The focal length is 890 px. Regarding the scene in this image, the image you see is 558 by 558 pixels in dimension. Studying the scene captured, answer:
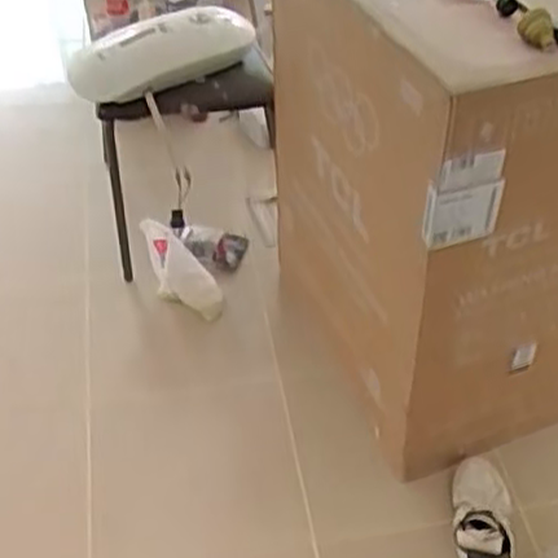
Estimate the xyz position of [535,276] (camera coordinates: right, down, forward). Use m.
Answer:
(0.434, -0.005, 1.477)

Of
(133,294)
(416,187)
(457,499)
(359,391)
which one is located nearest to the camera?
(416,187)

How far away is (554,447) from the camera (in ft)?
6.17

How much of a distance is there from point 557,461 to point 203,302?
880 millimetres

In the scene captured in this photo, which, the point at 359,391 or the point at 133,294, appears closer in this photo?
the point at 359,391

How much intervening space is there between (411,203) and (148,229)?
0.95 m

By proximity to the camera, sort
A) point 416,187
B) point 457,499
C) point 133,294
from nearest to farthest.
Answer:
point 416,187 → point 457,499 → point 133,294

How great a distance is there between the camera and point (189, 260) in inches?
83.94

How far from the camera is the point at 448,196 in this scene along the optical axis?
1272mm

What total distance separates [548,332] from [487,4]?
2.073 ft

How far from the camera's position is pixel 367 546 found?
1.79m

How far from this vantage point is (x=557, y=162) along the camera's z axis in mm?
1313

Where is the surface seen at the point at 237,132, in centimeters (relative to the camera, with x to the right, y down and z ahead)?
(-12.2, -43.5, 265.8)

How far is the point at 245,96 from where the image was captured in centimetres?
194.1

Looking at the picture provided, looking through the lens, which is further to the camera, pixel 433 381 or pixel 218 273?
pixel 218 273

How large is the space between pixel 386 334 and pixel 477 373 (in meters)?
0.19

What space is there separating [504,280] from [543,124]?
302 mm

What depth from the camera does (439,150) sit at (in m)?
1.22

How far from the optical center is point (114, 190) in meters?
2.35

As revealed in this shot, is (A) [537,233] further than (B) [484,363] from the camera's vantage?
No

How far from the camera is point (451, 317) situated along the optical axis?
1.49m

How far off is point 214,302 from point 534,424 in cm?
79.3

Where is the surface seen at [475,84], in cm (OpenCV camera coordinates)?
(27.6, -27.3, 122.9)
